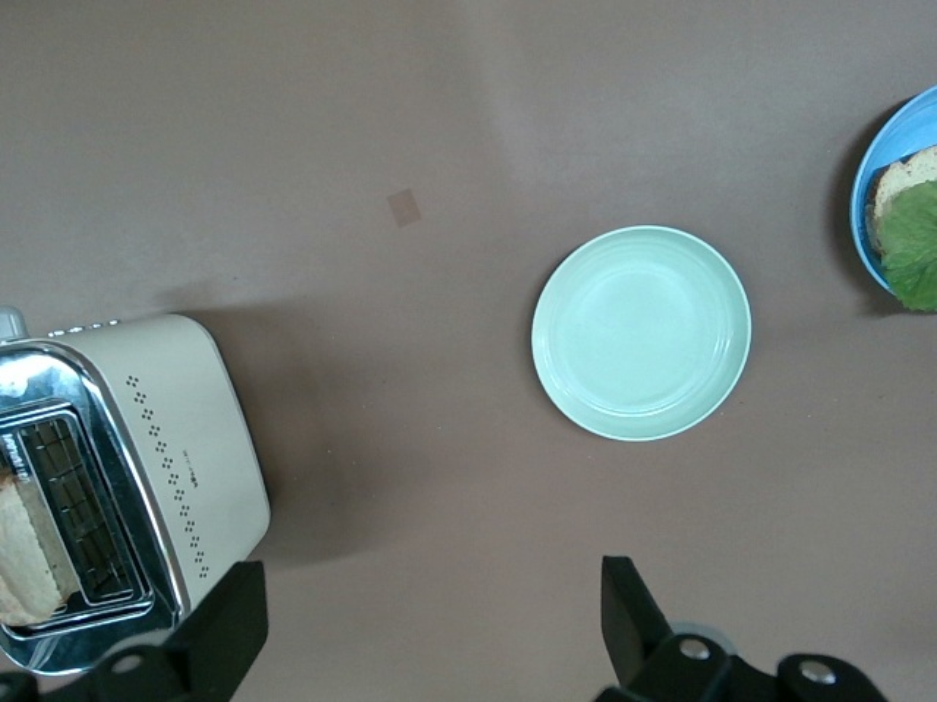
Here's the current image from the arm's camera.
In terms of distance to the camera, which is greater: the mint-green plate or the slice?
the mint-green plate

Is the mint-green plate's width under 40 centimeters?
yes

